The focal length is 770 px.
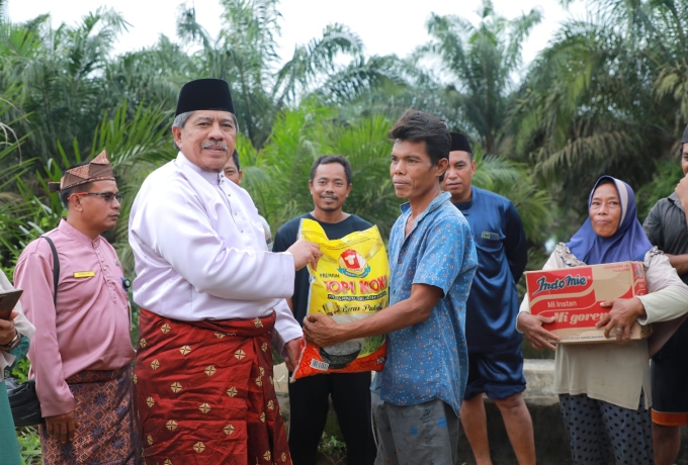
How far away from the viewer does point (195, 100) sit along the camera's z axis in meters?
3.01

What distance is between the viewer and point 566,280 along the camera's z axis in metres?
3.82

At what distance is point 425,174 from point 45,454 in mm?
2094

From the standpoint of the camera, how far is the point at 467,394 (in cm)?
480

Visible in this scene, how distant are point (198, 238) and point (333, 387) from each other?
2.16 metres

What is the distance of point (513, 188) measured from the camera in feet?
46.8

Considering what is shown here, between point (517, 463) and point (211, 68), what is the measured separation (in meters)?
12.7

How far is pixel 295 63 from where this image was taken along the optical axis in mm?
17234

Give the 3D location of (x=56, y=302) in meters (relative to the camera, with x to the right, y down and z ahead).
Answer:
(-1.30, 0.32, 3.45)

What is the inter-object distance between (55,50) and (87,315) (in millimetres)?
11281

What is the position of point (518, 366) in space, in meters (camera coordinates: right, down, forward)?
(1.09, 0.84, 4.79)

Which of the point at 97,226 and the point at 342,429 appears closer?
the point at 97,226

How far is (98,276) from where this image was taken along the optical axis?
11.8ft

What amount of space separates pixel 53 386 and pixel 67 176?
107 cm

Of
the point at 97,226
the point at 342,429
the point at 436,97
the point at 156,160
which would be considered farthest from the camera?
the point at 436,97

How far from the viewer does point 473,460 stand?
5395 millimetres

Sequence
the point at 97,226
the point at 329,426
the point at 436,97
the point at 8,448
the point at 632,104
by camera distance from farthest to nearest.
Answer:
1. the point at 436,97
2. the point at 632,104
3. the point at 329,426
4. the point at 97,226
5. the point at 8,448

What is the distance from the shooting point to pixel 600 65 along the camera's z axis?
1568cm

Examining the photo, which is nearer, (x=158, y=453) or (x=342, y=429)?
(x=158, y=453)

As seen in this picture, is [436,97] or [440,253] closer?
[440,253]

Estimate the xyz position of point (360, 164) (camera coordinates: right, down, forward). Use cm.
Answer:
(19, -76, 857)

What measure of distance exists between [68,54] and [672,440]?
11.1 m

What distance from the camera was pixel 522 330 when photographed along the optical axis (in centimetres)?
402
